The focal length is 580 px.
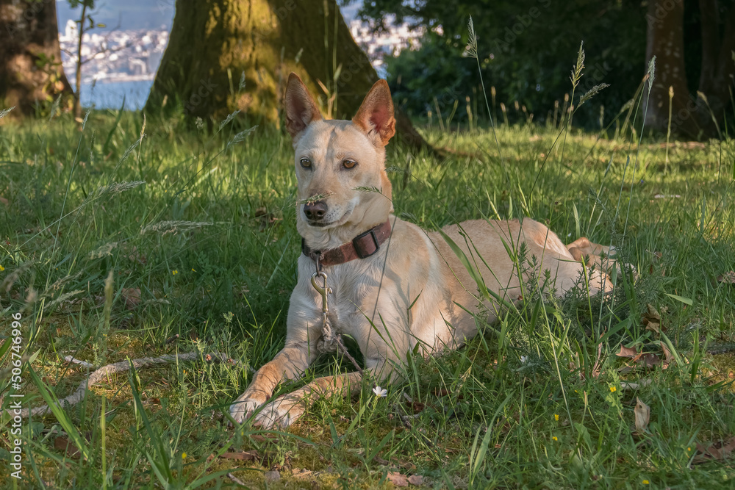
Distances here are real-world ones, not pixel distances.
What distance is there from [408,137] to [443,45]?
8949mm

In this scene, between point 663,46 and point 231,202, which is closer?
point 231,202

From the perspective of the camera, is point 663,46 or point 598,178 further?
point 663,46

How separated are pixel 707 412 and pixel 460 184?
3137 millimetres

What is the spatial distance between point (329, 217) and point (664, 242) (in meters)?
2.23

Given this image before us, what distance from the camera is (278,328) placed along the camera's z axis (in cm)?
308

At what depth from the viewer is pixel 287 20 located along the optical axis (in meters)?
6.61

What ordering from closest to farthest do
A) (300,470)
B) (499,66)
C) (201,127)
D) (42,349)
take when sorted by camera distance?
(300,470), (42,349), (201,127), (499,66)

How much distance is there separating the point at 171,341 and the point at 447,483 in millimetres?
1676

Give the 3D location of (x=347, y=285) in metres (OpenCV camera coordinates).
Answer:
(-0.10, 0.20, 2.79)

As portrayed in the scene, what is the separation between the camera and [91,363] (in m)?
2.69

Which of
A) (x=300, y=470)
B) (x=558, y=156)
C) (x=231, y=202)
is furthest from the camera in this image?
(x=558, y=156)

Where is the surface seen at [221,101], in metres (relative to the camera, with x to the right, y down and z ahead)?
(-1.61, -1.58, 6.39)

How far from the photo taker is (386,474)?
193 centimetres

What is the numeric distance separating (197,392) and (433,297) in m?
1.27

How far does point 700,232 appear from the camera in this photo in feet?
11.0

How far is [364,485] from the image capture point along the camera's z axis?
193 cm

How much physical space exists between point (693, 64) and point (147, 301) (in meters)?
14.0

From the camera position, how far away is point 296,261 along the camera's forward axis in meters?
3.52

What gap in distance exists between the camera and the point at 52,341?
2.61 m

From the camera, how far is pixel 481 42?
43.7ft

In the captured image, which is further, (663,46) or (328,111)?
(663,46)

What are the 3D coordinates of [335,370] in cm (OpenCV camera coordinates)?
(-14, 54, 249)
